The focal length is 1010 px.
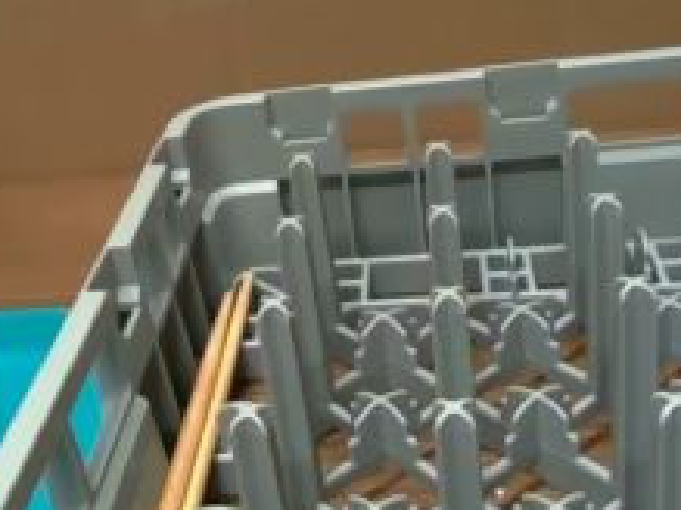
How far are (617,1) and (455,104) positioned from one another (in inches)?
6.48

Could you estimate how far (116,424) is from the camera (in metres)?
0.320

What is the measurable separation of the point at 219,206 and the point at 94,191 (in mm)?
210

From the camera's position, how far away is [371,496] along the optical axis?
35.8 centimetres

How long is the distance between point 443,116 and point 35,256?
0.818 ft

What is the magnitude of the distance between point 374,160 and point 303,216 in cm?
5.9

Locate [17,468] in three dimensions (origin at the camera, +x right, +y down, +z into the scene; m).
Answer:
(-0.080, 0.053, 0.244)

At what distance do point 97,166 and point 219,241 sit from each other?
23.9 centimetres

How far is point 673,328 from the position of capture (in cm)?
40.6

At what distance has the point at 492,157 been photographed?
1.485 ft

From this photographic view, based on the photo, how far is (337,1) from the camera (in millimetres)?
594

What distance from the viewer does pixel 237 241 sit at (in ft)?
1.526

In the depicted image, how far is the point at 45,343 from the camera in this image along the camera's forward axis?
46.9cm

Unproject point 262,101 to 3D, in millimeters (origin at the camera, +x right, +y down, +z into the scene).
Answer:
(-36, -69, 451)

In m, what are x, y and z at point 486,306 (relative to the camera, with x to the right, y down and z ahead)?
(0.059, 0.021, 0.441)

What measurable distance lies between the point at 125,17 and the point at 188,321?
0.270 metres

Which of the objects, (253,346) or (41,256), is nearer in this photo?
(253,346)

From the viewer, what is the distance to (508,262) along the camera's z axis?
1.518 feet

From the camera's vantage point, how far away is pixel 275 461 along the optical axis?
0.906 ft
